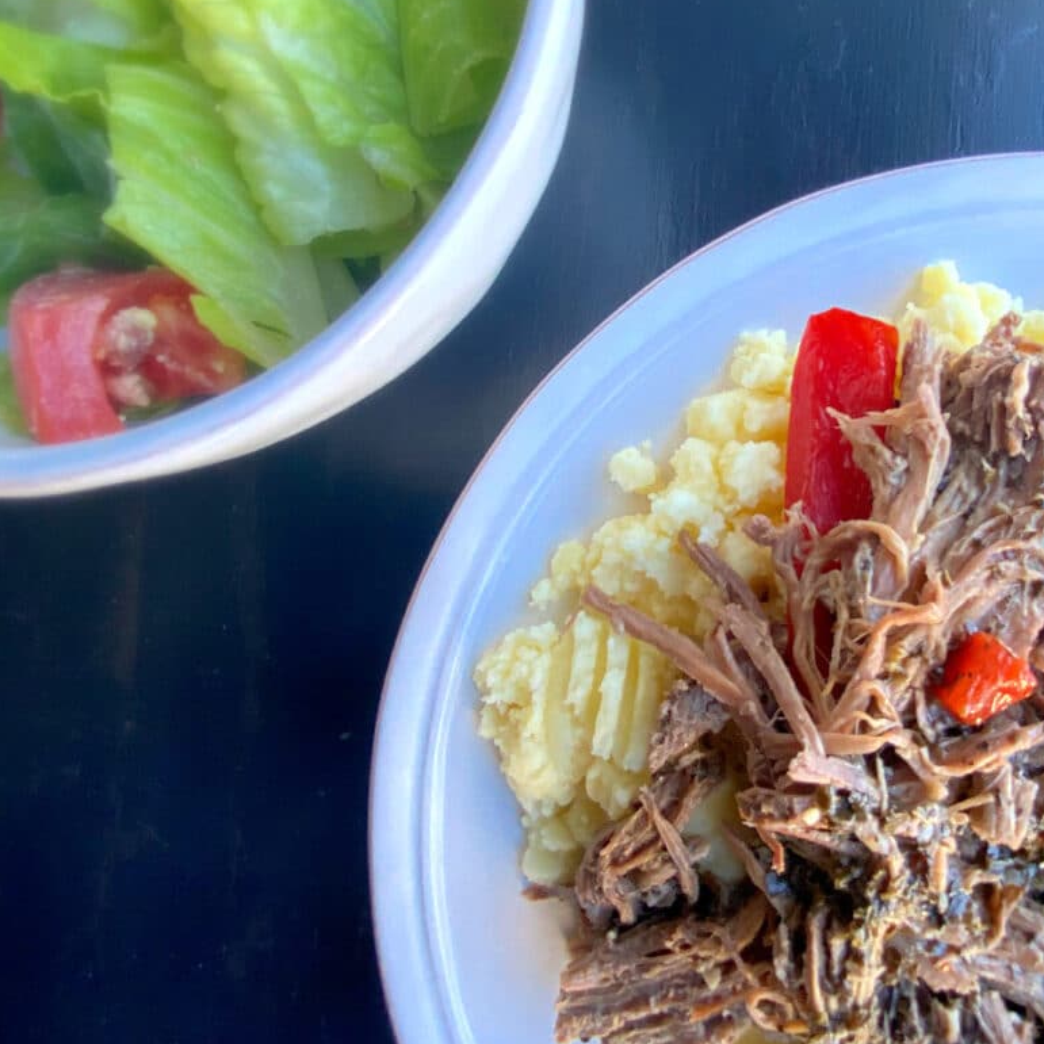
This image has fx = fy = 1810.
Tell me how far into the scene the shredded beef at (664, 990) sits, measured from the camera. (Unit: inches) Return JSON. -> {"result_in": 14.1}
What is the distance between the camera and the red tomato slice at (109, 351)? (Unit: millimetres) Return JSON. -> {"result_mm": 325}
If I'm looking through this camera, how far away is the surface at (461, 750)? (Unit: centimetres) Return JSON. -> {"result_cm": 38.0}
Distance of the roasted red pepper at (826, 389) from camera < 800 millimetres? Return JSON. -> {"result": true}
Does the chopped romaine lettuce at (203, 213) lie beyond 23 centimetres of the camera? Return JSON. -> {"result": true}
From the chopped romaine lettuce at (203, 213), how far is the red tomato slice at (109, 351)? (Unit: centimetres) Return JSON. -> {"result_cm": 3.0}
